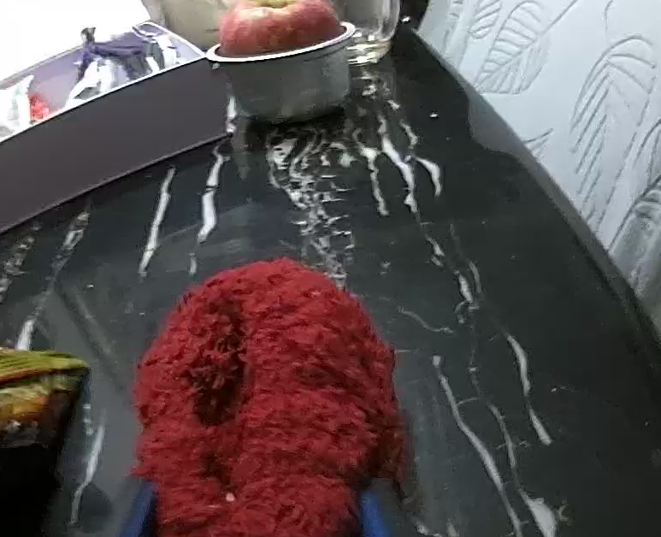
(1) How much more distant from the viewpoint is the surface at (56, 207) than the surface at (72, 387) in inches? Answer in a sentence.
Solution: The depth of the surface at (56, 207) exceeds that of the surface at (72, 387) by 5.4 inches.
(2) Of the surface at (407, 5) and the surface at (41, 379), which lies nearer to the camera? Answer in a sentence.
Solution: The surface at (407, 5) and the surface at (41, 379) differ in depth, and the closer of them is the surface at (41, 379).
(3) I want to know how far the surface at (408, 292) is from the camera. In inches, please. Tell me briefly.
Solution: The surface at (408, 292) is at a depth of 8.2 inches.
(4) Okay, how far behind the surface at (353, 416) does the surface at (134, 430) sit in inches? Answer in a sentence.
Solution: Behind the surface at (353, 416), at a greater camera distance, sits the surface at (134, 430), by 2.3 inches.
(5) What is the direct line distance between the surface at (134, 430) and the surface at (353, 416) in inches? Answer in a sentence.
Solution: A string stretched from the surface at (134, 430) to the surface at (353, 416) would measure 3.8 inches.
